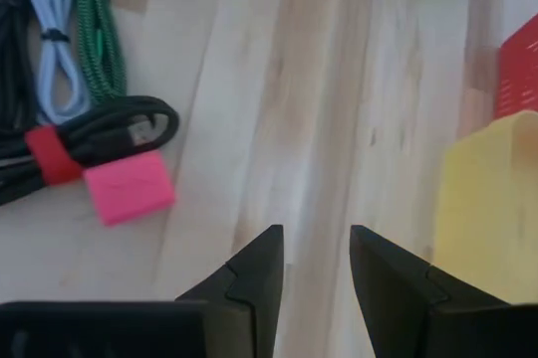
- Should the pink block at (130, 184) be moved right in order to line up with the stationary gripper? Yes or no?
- Yes
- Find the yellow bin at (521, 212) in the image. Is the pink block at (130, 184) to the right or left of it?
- Left
